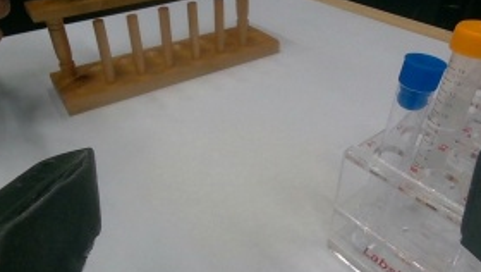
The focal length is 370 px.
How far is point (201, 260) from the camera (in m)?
0.212
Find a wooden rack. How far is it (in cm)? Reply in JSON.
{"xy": [93, 85], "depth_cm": 34.9}
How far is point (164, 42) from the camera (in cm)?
36.0
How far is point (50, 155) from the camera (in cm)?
28.9
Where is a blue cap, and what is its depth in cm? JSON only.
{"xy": [423, 68], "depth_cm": 14.4}
